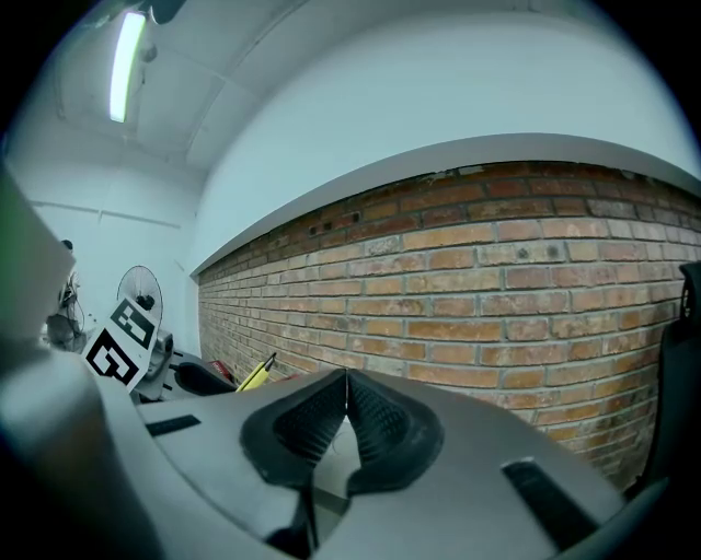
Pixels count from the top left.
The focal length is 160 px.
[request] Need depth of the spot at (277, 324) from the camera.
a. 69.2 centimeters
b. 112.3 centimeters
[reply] a
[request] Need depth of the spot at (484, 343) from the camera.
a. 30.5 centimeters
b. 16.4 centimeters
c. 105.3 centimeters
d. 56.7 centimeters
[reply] a
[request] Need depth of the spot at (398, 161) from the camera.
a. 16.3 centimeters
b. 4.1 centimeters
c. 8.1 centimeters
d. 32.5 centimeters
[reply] d
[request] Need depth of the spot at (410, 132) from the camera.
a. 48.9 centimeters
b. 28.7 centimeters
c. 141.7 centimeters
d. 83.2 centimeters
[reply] b
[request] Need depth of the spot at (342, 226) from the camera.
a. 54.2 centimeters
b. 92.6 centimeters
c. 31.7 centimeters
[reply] a
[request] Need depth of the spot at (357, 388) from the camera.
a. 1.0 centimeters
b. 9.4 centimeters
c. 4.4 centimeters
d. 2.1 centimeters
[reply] b
